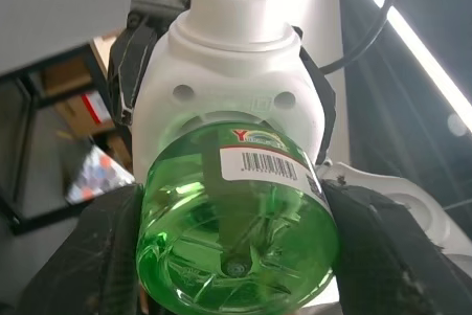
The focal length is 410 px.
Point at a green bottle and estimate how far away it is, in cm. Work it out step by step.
Pixel: (239, 239)
Opposite edges: (141, 223), (334, 223)
Apparent size = 334 − 141 = 193 px
True size ≈ 3.8 cm
Depth = focal length × true size ÷ apparent size = 410 × 3.8 ÷ 193 = 8.1 cm
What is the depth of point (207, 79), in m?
0.10
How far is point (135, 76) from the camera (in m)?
0.13
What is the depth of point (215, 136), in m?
0.09
